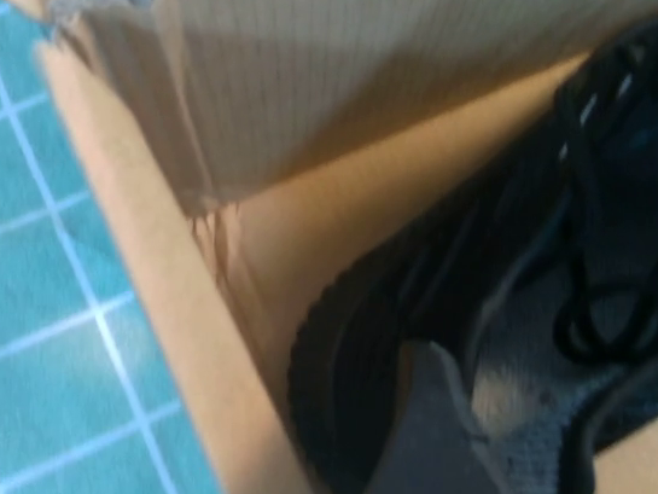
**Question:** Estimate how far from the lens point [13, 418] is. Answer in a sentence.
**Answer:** The distance from the camera to point [13, 418] comes out to 0.240m.

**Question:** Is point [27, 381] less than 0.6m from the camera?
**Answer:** yes

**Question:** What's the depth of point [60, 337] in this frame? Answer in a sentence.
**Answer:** Relative to the camera, point [60, 337] sits at a depth of 0.247m.

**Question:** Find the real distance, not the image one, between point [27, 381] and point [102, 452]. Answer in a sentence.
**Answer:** The real-world distance between point [27, 381] and point [102, 452] is approximately 0.035m.

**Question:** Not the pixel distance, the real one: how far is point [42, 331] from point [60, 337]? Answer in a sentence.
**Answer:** The direct distance between point [42, 331] and point [60, 337] works out to 0.007m.

